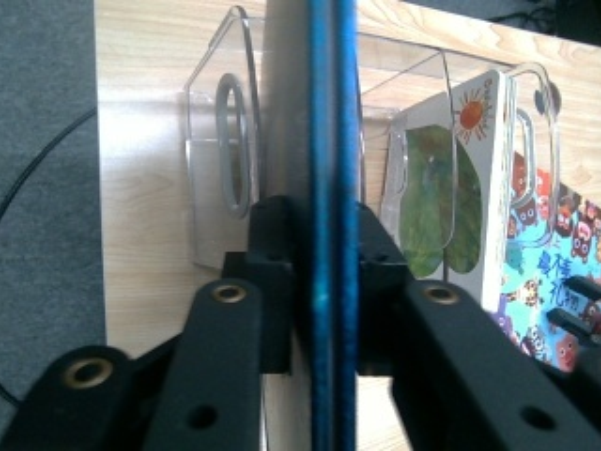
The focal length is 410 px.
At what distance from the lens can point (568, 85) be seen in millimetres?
579

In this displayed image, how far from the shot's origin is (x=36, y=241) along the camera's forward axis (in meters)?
0.813

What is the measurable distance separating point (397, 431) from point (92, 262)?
718 millimetres

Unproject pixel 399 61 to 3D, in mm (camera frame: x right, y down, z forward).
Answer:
(72, -121, 307)

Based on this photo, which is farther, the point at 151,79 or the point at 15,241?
the point at 15,241

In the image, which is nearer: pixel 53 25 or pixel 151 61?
pixel 151 61

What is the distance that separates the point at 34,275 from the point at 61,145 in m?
0.282

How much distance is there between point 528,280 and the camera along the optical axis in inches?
19.71

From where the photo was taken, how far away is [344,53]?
0.227ft

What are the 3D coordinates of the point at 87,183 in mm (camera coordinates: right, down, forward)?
(-471, -93, 862)

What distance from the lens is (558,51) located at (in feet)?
1.878

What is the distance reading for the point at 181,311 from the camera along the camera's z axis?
32.6 centimetres

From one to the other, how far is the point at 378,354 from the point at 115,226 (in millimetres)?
272

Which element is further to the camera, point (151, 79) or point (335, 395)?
point (151, 79)

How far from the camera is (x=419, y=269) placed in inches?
14.01

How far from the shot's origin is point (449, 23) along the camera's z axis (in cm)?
48.0

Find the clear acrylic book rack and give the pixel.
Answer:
(231, 160)

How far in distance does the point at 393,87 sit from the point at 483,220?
0.639 feet
